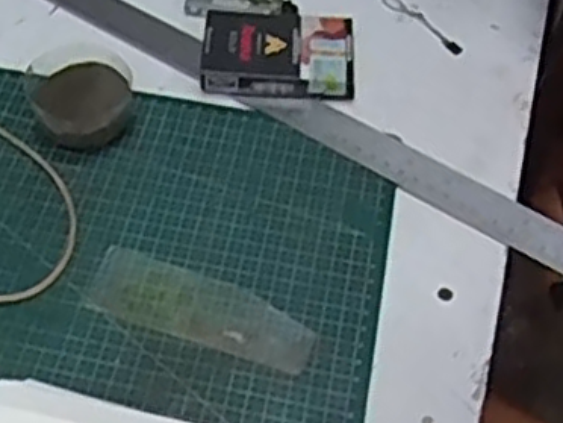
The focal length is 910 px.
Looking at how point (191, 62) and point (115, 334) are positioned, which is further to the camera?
point (191, 62)

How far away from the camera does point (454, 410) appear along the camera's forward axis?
0.470 metres

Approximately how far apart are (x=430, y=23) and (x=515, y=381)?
65.9 cm

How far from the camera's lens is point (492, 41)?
0.631 m

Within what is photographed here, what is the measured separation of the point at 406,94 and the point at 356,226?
0.116m

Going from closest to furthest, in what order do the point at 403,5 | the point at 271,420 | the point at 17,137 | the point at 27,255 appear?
the point at 271,420 → the point at 27,255 → the point at 17,137 → the point at 403,5

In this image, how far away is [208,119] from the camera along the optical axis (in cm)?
57.9

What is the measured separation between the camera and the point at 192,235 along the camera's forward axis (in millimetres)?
524

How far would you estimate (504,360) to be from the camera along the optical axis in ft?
3.885

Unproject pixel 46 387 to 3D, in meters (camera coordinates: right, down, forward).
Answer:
(-0.116, 0.087, 0.447)

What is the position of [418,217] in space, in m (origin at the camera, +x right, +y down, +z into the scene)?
(0.080, 0.003, 0.541)

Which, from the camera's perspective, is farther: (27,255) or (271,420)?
(27,255)

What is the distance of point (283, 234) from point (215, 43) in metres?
0.147

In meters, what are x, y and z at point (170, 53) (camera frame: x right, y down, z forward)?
(-0.076, -0.108, 0.616)

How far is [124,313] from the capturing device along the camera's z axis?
1.611ft

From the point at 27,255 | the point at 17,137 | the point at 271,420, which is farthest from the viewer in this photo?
the point at 17,137

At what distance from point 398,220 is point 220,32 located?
0.578 ft

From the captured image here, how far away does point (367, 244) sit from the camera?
0.526 meters

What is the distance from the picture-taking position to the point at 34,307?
0.490 m

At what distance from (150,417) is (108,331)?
62mm

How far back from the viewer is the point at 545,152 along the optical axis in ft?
3.661

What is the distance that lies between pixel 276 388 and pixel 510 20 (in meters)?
0.331
